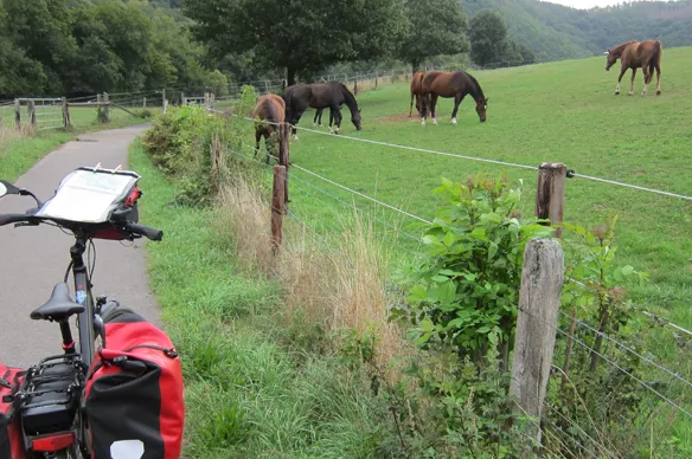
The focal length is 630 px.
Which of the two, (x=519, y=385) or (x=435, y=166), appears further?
(x=435, y=166)

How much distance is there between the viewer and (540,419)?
2.35 meters

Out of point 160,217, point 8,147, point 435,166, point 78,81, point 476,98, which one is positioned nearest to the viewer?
point 160,217

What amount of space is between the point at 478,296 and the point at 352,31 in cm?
3091

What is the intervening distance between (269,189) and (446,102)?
24373 mm

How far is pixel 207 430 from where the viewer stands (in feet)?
11.7

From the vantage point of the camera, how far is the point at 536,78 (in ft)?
112

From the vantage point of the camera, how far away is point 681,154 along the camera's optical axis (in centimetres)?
1255

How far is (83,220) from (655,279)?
19.1 feet

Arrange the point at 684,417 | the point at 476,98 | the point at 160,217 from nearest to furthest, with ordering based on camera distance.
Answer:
the point at 684,417
the point at 160,217
the point at 476,98

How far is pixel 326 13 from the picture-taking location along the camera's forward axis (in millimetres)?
30532

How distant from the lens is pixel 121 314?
2623mm

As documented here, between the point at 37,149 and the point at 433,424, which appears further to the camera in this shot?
the point at 37,149

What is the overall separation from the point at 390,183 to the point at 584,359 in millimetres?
10430

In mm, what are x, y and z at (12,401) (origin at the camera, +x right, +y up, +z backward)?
(-1004, -522, -1945)

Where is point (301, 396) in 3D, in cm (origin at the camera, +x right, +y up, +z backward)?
(-27, -102, -379)

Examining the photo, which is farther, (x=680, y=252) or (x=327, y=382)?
(x=680, y=252)

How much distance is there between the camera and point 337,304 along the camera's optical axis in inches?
170

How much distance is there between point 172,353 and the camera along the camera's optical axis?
2139 millimetres

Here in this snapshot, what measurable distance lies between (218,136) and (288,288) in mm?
5272

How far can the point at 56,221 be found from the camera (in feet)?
8.42

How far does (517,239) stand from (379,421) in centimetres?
96

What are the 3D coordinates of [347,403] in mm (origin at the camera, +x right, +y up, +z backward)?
(11, -994, -3545)
